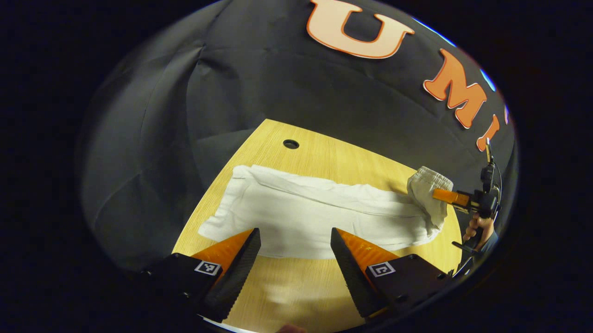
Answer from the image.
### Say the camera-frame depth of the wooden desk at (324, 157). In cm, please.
52.5 cm

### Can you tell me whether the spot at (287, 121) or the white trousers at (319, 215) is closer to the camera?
The white trousers at (319, 215)

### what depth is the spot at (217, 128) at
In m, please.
0.530 m

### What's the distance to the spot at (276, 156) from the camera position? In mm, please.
472 mm

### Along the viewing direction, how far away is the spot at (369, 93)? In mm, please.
417 mm

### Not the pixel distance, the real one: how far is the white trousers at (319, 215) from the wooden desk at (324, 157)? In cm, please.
26.9 cm

